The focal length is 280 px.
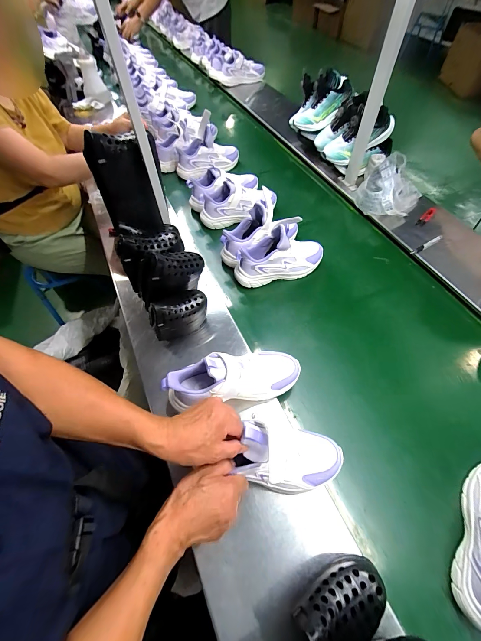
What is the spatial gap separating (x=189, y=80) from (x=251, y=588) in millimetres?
2492

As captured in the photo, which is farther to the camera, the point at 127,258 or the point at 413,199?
the point at 413,199

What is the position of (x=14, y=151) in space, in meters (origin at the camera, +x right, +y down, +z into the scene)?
(-0.597, -0.452, 0.764)

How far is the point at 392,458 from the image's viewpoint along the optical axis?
53.8cm

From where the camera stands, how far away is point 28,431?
0.257 metres

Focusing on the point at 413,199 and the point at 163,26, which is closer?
the point at 413,199

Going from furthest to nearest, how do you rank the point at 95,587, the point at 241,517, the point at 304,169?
the point at 304,169 > the point at 241,517 > the point at 95,587

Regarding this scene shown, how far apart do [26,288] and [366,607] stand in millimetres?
1446

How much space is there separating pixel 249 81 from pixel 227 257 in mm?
1307

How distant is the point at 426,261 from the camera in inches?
29.81

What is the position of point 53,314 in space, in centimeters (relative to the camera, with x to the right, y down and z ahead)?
(-84.1, -3.3, 131.5)

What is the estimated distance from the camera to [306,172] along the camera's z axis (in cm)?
110.1

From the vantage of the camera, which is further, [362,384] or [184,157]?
[184,157]

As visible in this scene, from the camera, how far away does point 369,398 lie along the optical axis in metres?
0.585

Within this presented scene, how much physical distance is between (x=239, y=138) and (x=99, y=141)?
96.1 cm

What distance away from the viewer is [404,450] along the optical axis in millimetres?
539

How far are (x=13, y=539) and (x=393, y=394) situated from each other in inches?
24.33

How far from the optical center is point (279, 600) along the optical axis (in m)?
0.418

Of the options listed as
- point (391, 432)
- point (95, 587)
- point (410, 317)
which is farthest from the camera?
point (410, 317)

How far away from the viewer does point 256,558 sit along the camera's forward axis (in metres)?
0.443

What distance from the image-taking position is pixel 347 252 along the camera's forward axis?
832mm

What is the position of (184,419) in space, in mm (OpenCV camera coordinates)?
(-73, 132, 387)

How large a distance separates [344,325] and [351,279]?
167 millimetres
